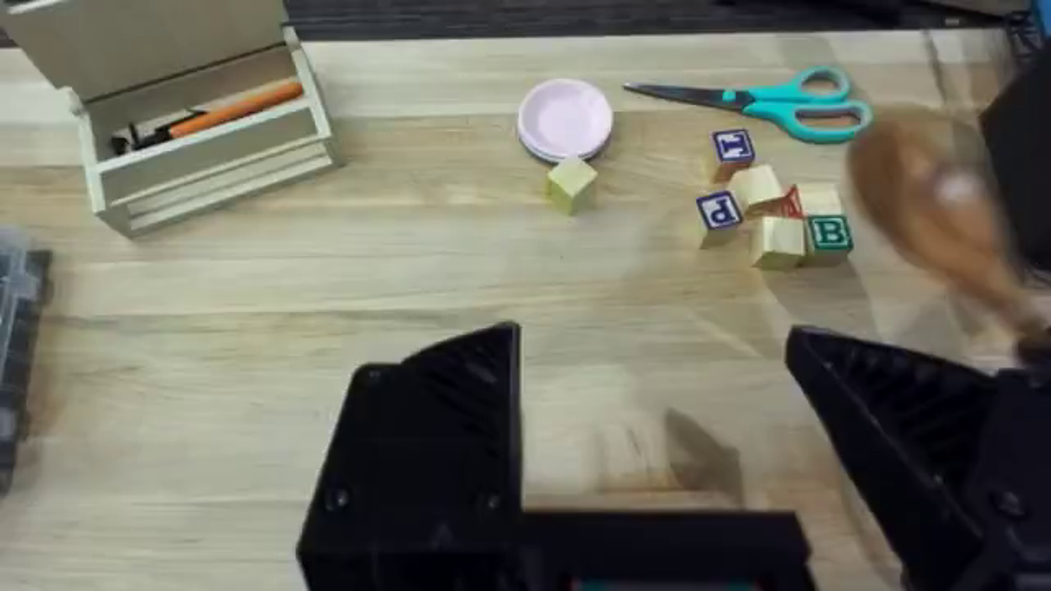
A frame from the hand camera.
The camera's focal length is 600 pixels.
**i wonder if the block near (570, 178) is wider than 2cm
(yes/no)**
yes

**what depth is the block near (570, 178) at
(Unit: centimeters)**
47.1cm

